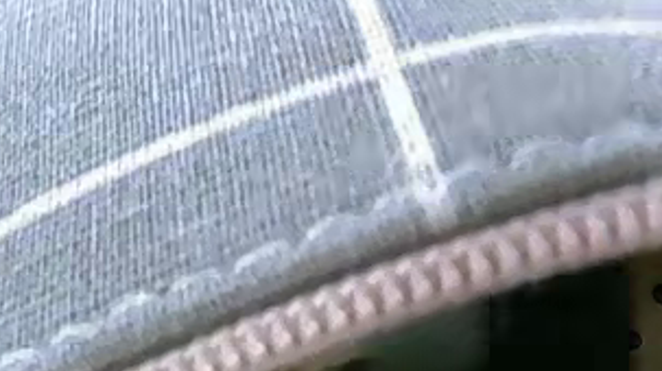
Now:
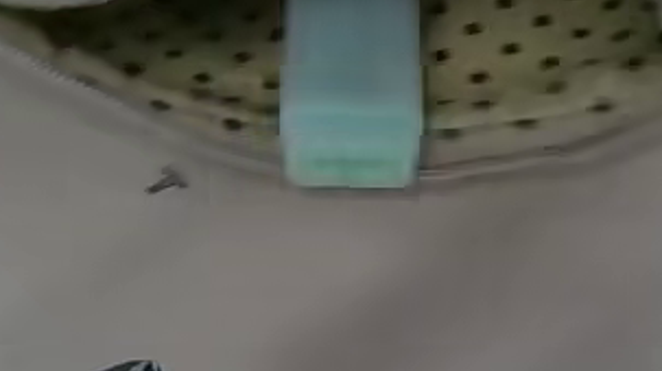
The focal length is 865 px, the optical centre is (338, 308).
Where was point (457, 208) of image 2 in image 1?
hidden
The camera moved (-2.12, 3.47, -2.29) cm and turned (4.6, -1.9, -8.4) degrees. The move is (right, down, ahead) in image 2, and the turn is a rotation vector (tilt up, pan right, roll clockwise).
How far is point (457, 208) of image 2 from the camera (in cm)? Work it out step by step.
Same point in image 1: hidden, so can't triangulate
Estimated depth ≈ 16.9 cm
